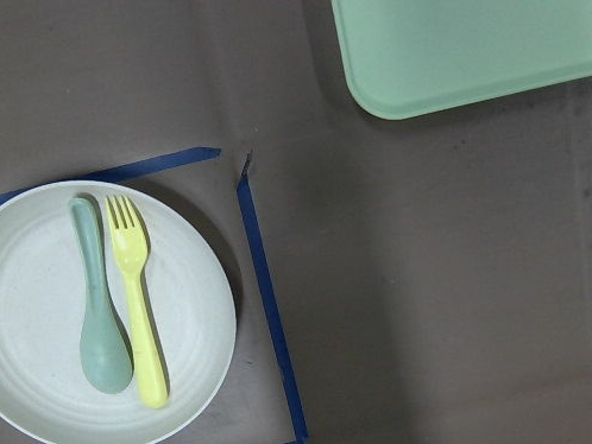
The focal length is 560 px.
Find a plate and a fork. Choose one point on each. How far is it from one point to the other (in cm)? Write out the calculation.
Plate: pixel (16, 291), depth ≈ 40.9 cm
Fork: pixel (127, 226), depth ≈ 39.5 cm
Offset across the image ≈ 9.8 cm
Depth offset = 40.9 - 39.5 = 1.4 cm
Distance = √(offset across the image² + depth offset²) = √(9.8² + 1.4²) = 9.9 cm
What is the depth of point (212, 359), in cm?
41.9
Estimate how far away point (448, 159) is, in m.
0.399
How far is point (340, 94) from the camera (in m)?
0.386
